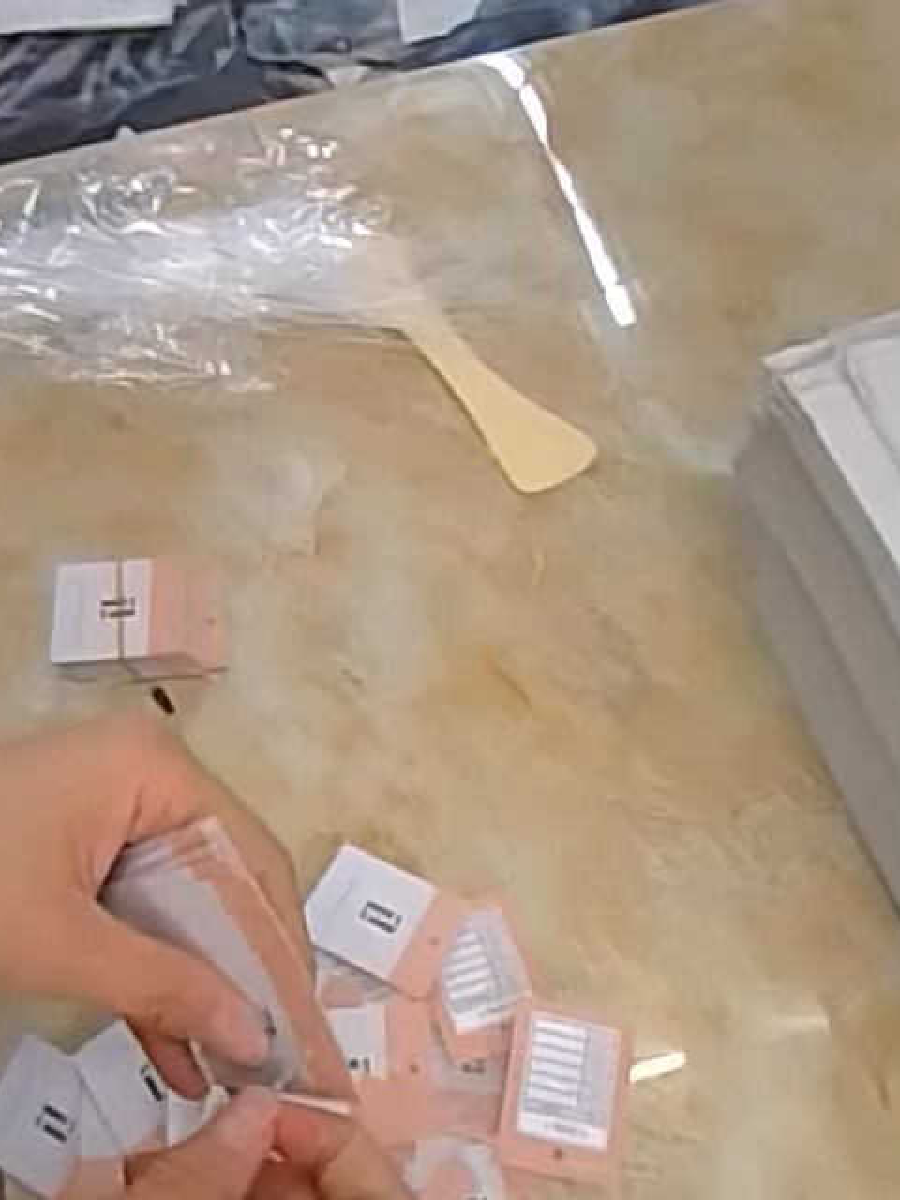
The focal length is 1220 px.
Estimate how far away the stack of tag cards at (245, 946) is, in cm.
28.5
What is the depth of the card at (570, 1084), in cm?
38.2
